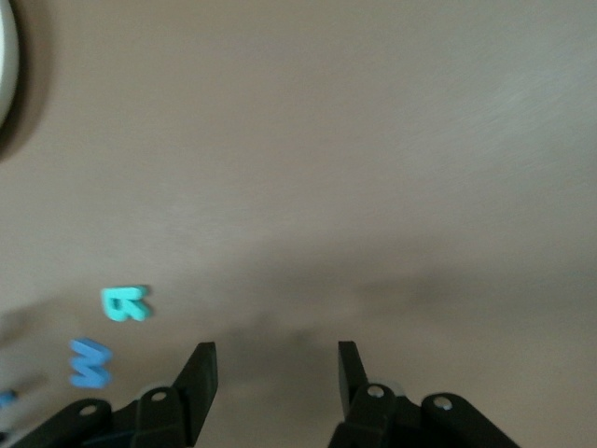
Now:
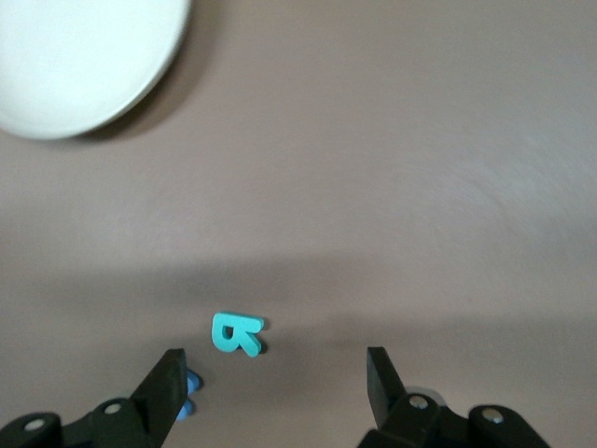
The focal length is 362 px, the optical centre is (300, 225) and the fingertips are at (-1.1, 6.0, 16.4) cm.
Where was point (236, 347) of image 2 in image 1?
[126, 316]
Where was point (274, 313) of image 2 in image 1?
[155, 280]
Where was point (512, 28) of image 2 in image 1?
out of view
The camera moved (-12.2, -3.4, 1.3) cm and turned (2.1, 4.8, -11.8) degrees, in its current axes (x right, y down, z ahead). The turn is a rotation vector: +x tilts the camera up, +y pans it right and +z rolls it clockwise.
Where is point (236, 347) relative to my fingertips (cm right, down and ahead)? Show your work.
In image 1: (126, 316)
Lens distortion: small
Corrected for the turn = (126, 316) rotated by (-2.1, -4.8, 11.8) degrees = (68, 292)
Parallax in x = 68 - 236 = -168 px
Pixels from centre = 68 - 300 = -232 px
Depth = (focal length * move right - pixels from centre * move ahead) / parallax = (362 * (-12.2) - (-232) * 1.3) / (-168) = (-4416.4 - (-301.6)) / (-168) = -4114.8 / (-168) = 24.5 cm
Right of the camera = (x - centre x) * depth / focal length = (236 - 300) * 24.5 / 362 = -4.3 cm
Down from the camera = (y - centre y) * depth / focal length = (347 - 225) * 24.5 / 362 = 8.3 cm
From the fingertips = (right, down, depth) - fingertips = (-4.3, 8.3, 24.5) - (-1.1, 6.0, 16.4) = (-3.2, 2.3, 8.1) cm
Is that point where the fingertips would close? no
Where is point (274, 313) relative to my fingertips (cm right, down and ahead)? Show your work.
In image 1: (155, 280)
Lens distortion: small
Corrected for the turn = (155, 280) rotated by (-2.1, -4.8, 11.8) degrees = (108, 261)
Parallax in x = 108 - 274 = -166 px
Pixels from centre = 108 - 300 = -192 px
Depth = (focal length * move right - pixels from centre * move ahead) / parallax = (362 * (-12.2) - (-192) * 1.3) / (-166) = (-4416.4 - (-249.6)) / (-166) = -4166.8 / (-166) = 25.1 cm
Right of the camera = (x - centre x) * depth / focal length = (274 - 300) * 25.1 / 362 = -1.8 cm
Down from the camera = (y - centre y) * depth / focal length = (313 - 225) * 25.1 / 362 = 6.1 cm
From the fingertips = (right, down, depth) - fingertips = (-1.8, 6.1, 25.1) - (-1.1, 6.0, 16.4) = (-0.7, 0.1, 8.7) cm
Is that point where the fingertips would close? no
